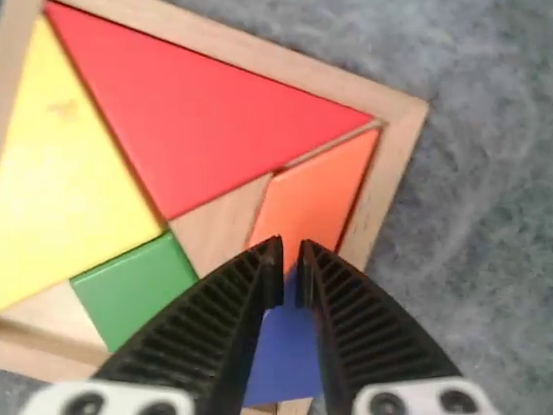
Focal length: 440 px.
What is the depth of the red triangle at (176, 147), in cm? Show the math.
True span ≈ 4.5 cm
Endpoints: (156, 204), (209, 58)
Span in pixels = √((209 - 156)² + (204 - 58)²) = 155 px
Distance from the camera = focal length · true span / span in pixels = 440 · 4.5 / 155 = 12.8 cm
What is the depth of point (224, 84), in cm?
12.6
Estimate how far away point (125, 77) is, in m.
0.124
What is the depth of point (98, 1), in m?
0.121
